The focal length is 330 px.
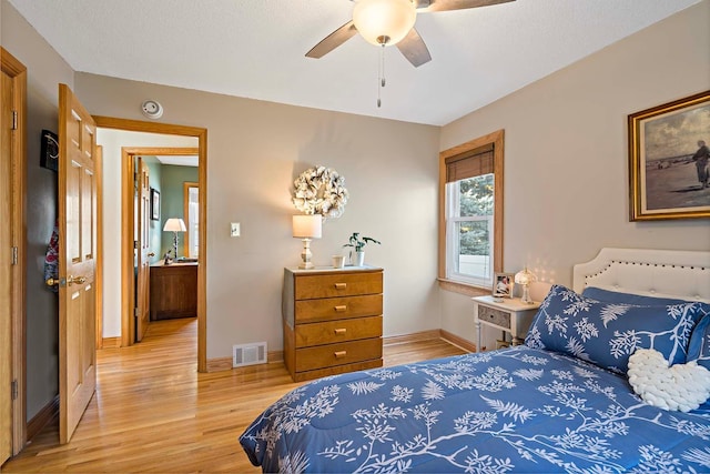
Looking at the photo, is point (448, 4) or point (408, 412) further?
point (448, 4)

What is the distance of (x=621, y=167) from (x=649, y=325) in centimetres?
113

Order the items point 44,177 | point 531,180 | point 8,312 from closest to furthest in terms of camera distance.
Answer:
point 8,312 < point 44,177 < point 531,180

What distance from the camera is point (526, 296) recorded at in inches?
105

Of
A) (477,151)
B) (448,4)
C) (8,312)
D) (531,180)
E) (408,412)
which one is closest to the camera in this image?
(408,412)

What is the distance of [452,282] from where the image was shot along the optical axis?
3719mm

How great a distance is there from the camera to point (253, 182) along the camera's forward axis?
3127mm

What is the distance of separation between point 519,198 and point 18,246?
3518 mm

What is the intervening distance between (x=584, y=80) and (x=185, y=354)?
423 centimetres

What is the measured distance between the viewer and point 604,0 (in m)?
1.77

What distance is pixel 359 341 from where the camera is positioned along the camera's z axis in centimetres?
303

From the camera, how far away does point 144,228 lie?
4320mm

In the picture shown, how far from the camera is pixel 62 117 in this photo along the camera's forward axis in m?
1.90

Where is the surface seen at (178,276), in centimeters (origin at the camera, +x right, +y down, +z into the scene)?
(-255, 58, 477)

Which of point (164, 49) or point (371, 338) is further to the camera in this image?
point (371, 338)

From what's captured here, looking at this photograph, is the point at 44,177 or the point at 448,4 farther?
the point at 44,177

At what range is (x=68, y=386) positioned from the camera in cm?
195

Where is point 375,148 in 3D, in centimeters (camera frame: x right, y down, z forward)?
(22, -97, 361)

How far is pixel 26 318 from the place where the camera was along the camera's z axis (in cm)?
193

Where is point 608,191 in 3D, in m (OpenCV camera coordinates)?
(1.70, -0.31, 2.22)

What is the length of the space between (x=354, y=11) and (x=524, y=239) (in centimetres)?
228

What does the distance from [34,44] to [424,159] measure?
3.33 m

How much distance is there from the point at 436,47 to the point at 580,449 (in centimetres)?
226
